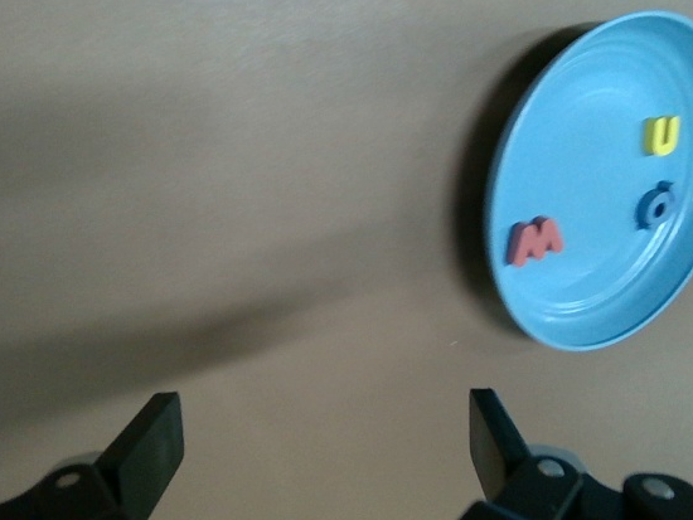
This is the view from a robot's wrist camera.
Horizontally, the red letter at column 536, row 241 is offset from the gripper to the right.
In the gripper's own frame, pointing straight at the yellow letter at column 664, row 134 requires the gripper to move up.
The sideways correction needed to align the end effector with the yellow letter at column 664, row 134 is 20 cm to the right.
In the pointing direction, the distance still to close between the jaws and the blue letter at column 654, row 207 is 15 cm.
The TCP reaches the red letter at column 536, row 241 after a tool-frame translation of 11 cm to the right, 3 cm up and 12 cm forward.
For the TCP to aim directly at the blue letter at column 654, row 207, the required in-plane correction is 20 cm to the right and 5 cm up.
